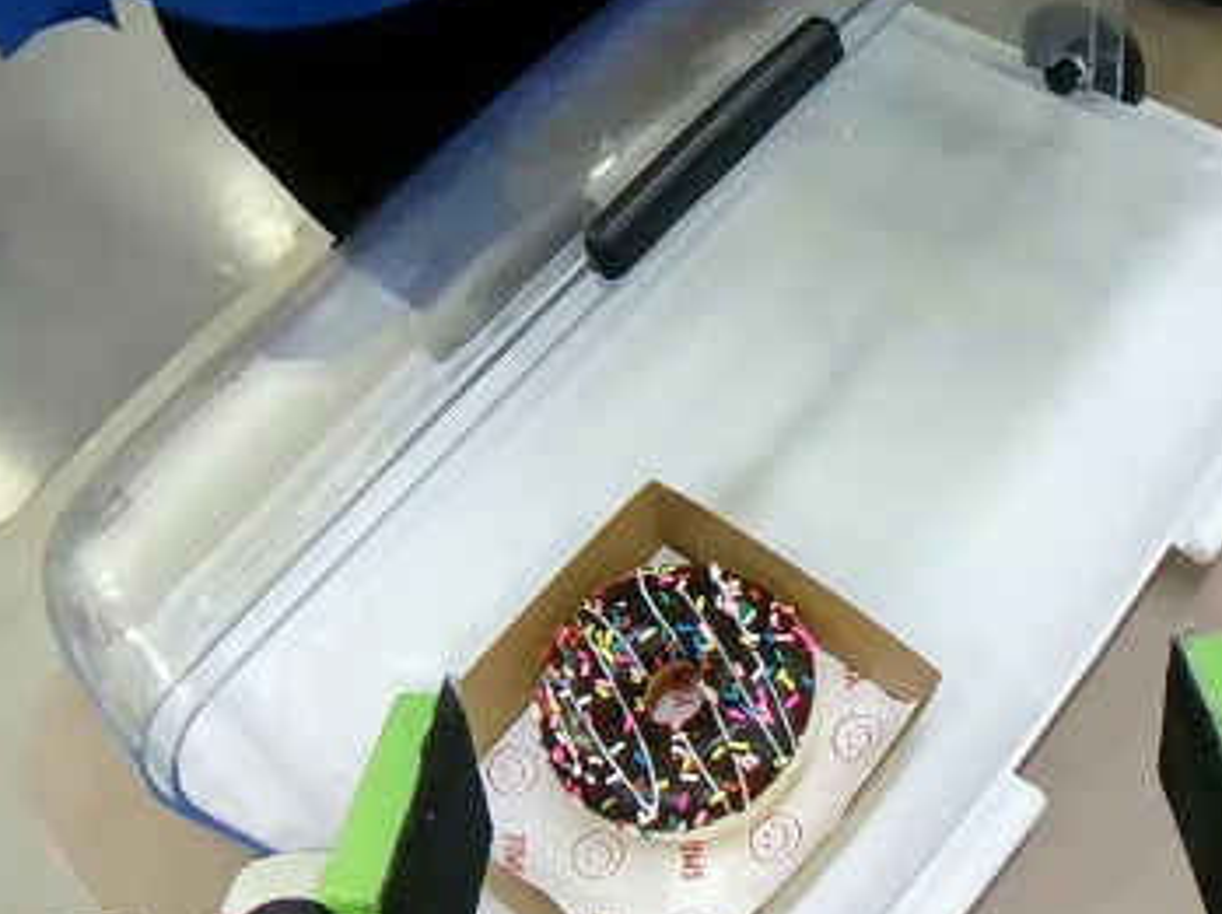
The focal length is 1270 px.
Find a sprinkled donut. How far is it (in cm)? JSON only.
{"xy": [677, 681], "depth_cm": 39.5}
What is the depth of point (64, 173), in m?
2.090
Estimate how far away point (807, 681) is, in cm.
39.0
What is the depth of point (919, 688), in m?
0.406
